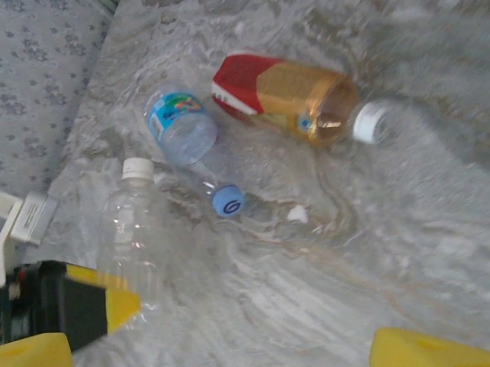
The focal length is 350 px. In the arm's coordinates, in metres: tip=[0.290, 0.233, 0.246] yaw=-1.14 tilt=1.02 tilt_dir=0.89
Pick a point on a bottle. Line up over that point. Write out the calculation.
Bottle: pixel (183, 129)
Going straight down, the gripper lands at: (396, 360)
Error right in the picture ≈ -0.153 m
Error up in the picture ≈ 0.241 m
Picture right, in the arm's axes = (cos(yaw), sin(yaw)) = (cos(-1.14), sin(-1.14)) = (0.418, -0.909)
Picture up, in the arm's axes = (-sin(yaw), cos(yaw)) = (0.909, 0.418)
Move = error right · picture right + error up · picture up = -0.153 · (0.418, -0.909) + 0.241 · (0.909, 0.418) = (0.155, 0.240) m
New position = tip + move = (0.290, 0.233) + (0.155, 0.240) = (0.445, 0.473) m
Length of the move = √(0.155² + 0.240²) = 0.286 m
Lined up already (within 0.02 m)? 0.286 ≥ 0.02, so no
